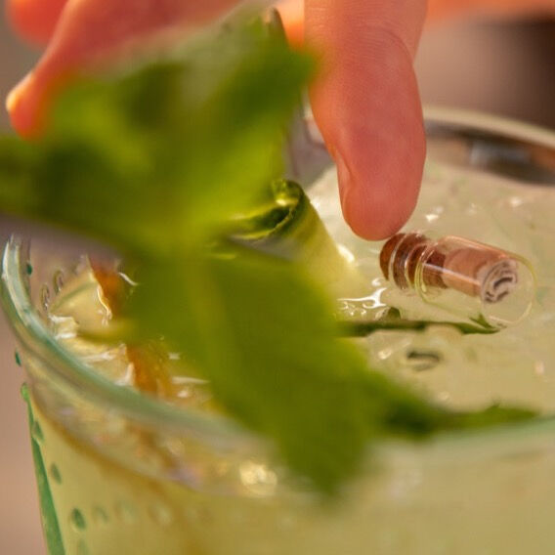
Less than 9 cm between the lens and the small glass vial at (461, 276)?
no
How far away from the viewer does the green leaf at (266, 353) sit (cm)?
Looks like 16.6 cm.
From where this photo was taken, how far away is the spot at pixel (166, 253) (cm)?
The camera is 16.4 cm from the spot at pixel (166, 253).
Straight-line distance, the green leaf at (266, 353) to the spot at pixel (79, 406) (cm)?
It comes to 3.8 cm.
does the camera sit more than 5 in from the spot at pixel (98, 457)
yes
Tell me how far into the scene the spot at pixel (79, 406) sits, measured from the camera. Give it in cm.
Roughly 19.5 cm.
